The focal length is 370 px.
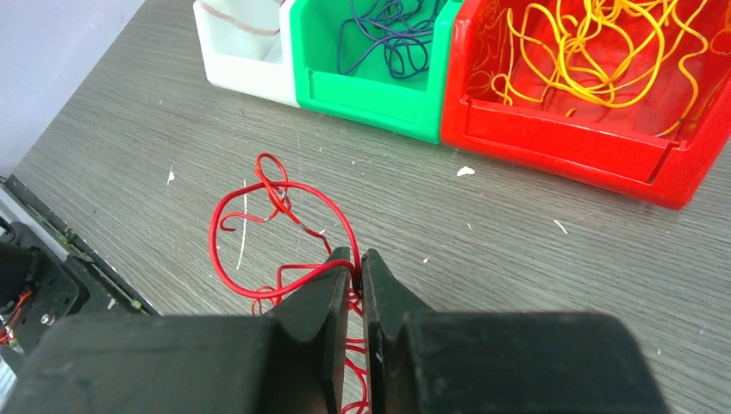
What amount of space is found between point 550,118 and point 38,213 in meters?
0.545

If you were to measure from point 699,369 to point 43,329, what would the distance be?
18.23 inches

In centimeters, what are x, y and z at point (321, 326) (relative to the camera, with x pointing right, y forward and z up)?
(-0.8, 7.2, -2.2)

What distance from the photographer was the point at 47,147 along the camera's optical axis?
50.3cm

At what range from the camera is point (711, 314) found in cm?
16.3

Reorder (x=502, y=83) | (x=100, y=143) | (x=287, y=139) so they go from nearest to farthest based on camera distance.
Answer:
1. (x=502, y=83)
2. (x=287, y=139)
3. (x=100, y=143)

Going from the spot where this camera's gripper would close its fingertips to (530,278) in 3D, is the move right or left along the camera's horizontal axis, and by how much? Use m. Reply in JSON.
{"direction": "right", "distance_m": 0.094}

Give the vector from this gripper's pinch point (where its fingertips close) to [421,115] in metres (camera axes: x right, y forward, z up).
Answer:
(0.038, 0.071, 0.075)

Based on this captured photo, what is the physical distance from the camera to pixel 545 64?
23.6cm

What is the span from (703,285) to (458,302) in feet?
0.364

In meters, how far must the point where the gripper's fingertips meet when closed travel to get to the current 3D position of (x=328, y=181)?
0.139

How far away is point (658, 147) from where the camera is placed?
0.158 meters

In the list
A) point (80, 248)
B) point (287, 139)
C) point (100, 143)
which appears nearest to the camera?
point (287, 139)

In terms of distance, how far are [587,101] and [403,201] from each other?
0.124 metres

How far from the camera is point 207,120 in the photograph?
0.376m

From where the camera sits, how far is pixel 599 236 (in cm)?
19.3

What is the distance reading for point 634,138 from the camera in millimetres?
162

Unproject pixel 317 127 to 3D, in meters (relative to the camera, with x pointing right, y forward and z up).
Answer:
(-0.036, 0.309, 0.070)

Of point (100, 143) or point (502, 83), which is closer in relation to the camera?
point (502, 83)

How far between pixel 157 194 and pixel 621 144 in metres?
0.370

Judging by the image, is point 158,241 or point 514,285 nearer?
point 514,285

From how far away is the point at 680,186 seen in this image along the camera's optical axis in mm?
156

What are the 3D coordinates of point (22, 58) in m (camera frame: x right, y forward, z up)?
(-0.506, 0.553, 0.229)

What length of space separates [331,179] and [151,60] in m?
0.365

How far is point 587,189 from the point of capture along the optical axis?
0.205 meters

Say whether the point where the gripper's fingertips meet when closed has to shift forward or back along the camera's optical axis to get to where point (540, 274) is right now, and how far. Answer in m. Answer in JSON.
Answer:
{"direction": "forward", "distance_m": 0.048}

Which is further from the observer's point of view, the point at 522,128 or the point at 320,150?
the point at 320,150
